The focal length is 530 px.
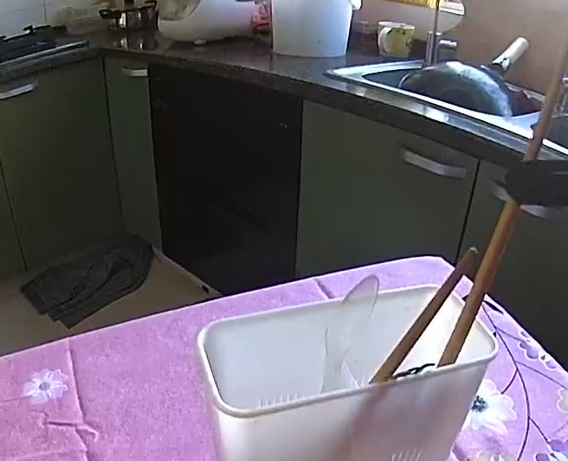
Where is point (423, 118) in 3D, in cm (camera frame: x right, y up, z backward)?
(23.5, 20.0, -88.6)

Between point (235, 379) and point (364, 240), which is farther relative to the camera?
point (364, 240)

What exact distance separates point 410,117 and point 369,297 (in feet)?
2.266

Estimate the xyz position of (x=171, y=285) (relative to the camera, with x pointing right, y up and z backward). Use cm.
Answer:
(-38.4, -18.1, -178.3)

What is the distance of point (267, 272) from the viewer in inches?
55.16

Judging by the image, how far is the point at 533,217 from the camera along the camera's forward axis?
2.575ft

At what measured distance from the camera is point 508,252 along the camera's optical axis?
840 millimetres

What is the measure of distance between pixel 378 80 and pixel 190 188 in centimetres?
65.0

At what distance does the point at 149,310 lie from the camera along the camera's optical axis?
5.478 feet

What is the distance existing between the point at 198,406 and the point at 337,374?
0.173 meters

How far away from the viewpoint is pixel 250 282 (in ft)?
4.828

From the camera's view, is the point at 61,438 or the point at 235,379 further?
the point at 61,438

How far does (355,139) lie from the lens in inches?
40.20

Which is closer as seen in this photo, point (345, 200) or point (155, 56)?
point (345, 200)

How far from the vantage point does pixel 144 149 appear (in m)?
1.646

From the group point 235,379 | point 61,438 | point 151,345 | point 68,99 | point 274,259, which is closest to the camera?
point 235,379

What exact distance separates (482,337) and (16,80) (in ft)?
5.254

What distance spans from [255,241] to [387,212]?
18.13 inches

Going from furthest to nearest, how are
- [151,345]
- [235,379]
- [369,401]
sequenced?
[151,345] → [235,379] → [369,401]

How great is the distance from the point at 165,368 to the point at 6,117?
1368mm

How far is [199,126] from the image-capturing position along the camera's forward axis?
1.389m

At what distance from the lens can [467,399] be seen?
0.258 m

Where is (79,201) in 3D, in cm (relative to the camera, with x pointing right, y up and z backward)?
(-71.4, 12.7, -179.2)
